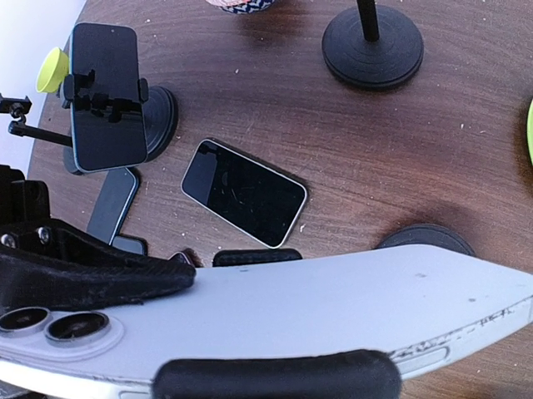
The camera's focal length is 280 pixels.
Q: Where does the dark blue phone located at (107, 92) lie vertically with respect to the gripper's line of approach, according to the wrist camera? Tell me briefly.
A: 8.8 centimetres up relative to the gripper axis.
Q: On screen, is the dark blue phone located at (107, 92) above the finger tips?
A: Yes.
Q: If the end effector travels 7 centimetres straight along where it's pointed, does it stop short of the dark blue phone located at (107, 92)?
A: yes
